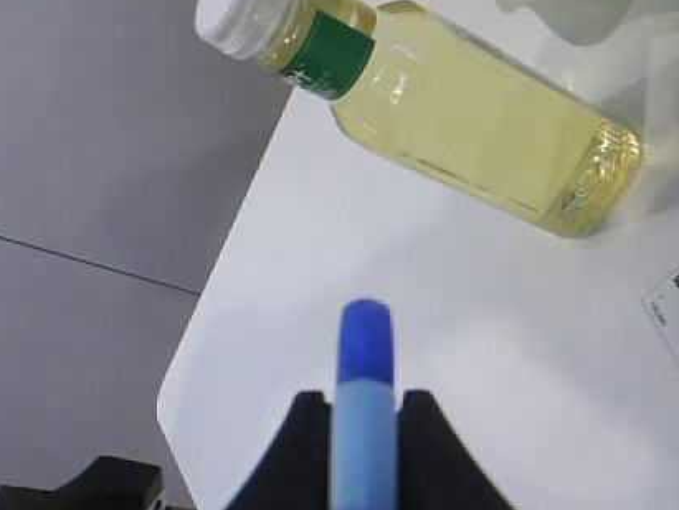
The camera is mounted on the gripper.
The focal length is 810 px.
Input: Not the pixel distance, the real one: how far is the surface at (35, 273) from the surface at (278, 89)?
Output: approx. 39.1 cm
Input: Need to know the nearer one: the surface at (35, 273) or the surface at (400, 96).
Output: the surface at (400, 96)
Input: Which of the surface at (2, 396) and the surface at (228, 50) is at the greater distance from the camera?
Output: the surface at (2, 396)
